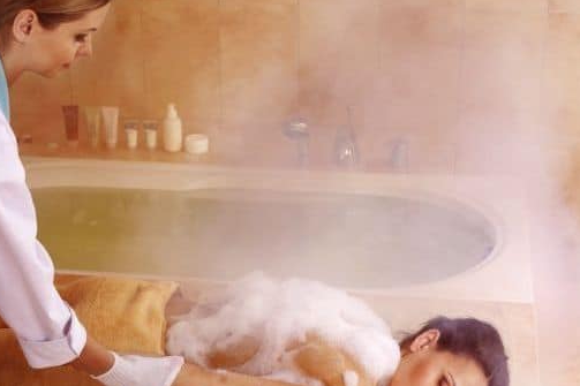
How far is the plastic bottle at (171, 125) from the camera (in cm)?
321.1
